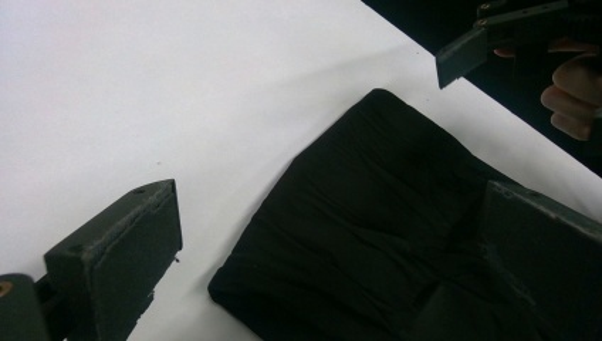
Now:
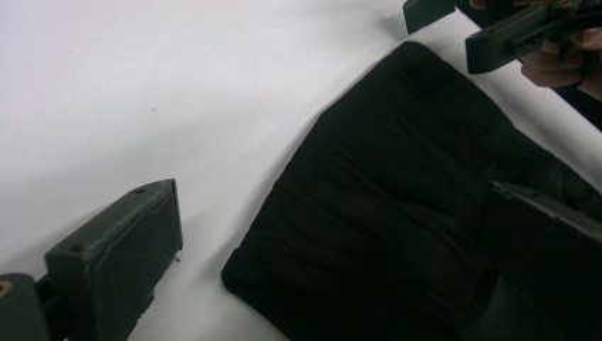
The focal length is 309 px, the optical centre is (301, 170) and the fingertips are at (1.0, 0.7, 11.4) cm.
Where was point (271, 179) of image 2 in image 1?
[250, 214]
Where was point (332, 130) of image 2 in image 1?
[301, 172]
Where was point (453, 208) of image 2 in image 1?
[409, 231]
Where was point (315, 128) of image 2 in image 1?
[288, 171]
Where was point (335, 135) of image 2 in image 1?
[304, 176]
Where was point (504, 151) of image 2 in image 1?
[464, 179]
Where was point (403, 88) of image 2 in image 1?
[369, 131]
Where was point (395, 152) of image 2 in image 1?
[357, 187]
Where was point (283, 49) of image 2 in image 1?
[265, 105]
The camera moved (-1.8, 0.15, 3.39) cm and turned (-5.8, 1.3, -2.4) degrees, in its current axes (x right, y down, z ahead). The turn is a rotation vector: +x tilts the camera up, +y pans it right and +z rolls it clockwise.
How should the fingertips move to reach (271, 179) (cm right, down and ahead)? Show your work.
Same point in image 1: (250, 214)
Lens distortion: small
With the camera's turn undone = (250, 214) rotated by (5.8, -1.3, 2.4) degrees = (242, 180)
Parallax in x = 242 - 271 = -29 px
Pixels from centre = 242 - 301 = -59 px
Depth = (focal length * move right - pixels from centre * move ahead) / parallax = (309 * (-1.8) - (-59) * 3.39) / (-29) = (-556.2 - (-200.01)) / (-29) = -356.19 / (-29) = 12.3 cm
Right of the camera = (x - centre x) * depth / focal length = (271 - 301) * 12.3 / 309 = -1.2 cm
Down from the camera = (y - centre y) * depth / focal length = (179 - 170) * 12.3 / 309 = 0.4 cm
From the fingertips = (right, down, depth) - fingertips = (-1.2, 0.4, 12.3) - (1.0, 0.7, 11.4) = (-2.2, -0.3, 0.9) cm
Is that point where the fingertips would close? maybe
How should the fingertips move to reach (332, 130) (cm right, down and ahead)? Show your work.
Same point in image 1: (301, 172)
Lens distortion: small
With the camera's turn undone = (301, 172) rotated by (5.8, -1.3, 2.4) degrees = (295, 140)
Parallax in x = 295 - 332 = -37 px
Pixels from centre = 295 - 301 = -6 px
Depth = (focal length * move right - pixels from centre * move ahead) / parallax = (309 * (-1.8) - (-6) * 3.39) / (-37) = (-556.2 - (-20.34)) / (-37) = -535.86 / (-37) = 14.5 cm
Right of the camera = (x - centre x) * depth / focal length = (332 - 301) * 14.5 / 309 = 1.5 cm
Down from the camera = (y - centre y) * depth / focal length = (130 - 170) * 14.5 / 309 = -1.9 cm
From the fingertips = (right, down, depth) - fingertips = (1.5, -1.9, 14.5) - (1.0, 0.7, 11.4) = (0.5, -2.6, 3.1) cm
Is that point where the fingertips would close? no
